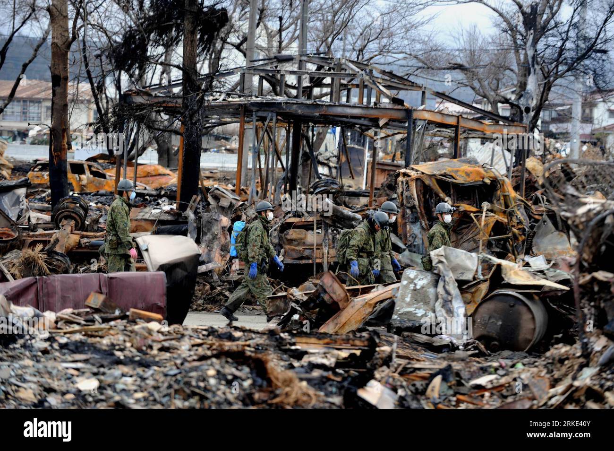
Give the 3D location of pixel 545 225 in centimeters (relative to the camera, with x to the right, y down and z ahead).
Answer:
(478, 0, 1302)

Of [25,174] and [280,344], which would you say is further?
[25,174]

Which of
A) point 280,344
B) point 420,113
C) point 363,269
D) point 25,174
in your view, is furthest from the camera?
point 25,174

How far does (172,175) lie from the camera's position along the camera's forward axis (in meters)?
26.7

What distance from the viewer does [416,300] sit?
7863mm

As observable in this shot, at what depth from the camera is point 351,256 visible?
32.1 feet

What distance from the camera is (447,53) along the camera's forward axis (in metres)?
31.9

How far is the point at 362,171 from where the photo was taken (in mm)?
29781

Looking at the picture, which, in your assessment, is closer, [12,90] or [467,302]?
[467,302]

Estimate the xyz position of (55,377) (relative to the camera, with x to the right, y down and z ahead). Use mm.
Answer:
(-2052, 1241, 5305)

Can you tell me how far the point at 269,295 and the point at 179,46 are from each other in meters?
9.96

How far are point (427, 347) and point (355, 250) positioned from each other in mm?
2817

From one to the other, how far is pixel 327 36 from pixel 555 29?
31.9ft

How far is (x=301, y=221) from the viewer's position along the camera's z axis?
12375 mm

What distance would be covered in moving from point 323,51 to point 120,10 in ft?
37.8

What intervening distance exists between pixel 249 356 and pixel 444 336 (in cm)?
286

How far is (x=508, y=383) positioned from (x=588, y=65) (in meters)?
19.5

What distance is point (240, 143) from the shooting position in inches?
609

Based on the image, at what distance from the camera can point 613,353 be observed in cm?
496

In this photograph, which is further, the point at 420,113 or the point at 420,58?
the point at 420,58

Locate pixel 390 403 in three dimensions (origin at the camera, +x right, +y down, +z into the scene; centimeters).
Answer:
(64, 136, 497)

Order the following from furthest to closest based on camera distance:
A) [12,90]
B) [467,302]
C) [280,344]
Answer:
1. [12,90]
2. [467,302]
3. [280,344]

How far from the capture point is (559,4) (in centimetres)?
2153
